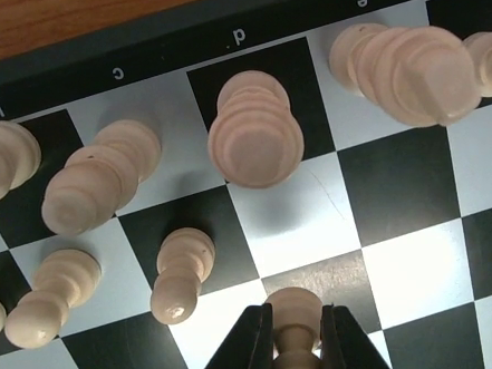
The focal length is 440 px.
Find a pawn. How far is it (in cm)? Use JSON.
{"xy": [66, 281], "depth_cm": 11.3}
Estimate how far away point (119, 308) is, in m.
0.129
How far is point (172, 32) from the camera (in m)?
0.106
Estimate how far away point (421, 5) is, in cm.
11.0
